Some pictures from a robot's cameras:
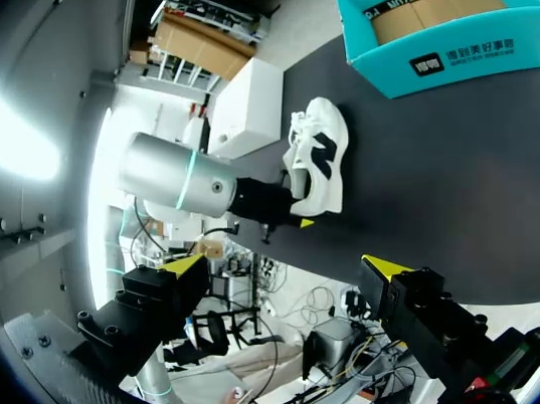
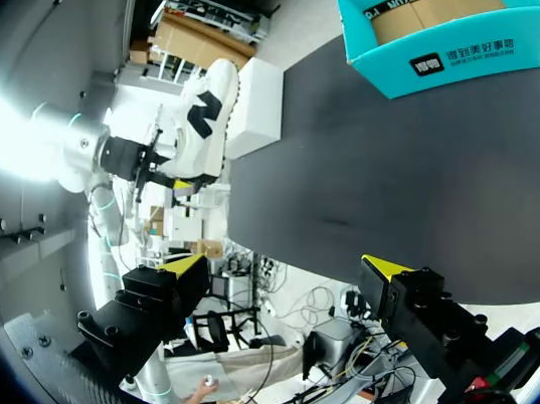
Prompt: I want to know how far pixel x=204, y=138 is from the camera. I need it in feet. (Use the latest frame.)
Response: 1.2ft

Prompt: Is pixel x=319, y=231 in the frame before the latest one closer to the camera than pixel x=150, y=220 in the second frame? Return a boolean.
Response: True

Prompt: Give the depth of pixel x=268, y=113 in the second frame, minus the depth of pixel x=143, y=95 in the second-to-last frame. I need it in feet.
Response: -11.6ft

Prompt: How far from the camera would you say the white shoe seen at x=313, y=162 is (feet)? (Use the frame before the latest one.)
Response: 1.4ft

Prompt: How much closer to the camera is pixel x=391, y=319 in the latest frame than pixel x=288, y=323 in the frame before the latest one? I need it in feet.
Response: 5.4ft

